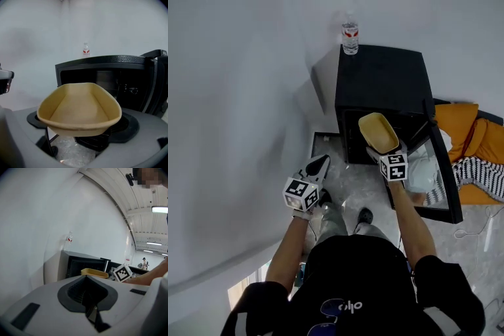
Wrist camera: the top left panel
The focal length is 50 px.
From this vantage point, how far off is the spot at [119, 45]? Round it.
12in
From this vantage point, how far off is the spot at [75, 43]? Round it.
19in
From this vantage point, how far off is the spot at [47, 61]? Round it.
17in
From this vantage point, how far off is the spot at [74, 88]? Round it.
7in
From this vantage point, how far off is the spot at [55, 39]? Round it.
18in
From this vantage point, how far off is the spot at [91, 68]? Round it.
6in
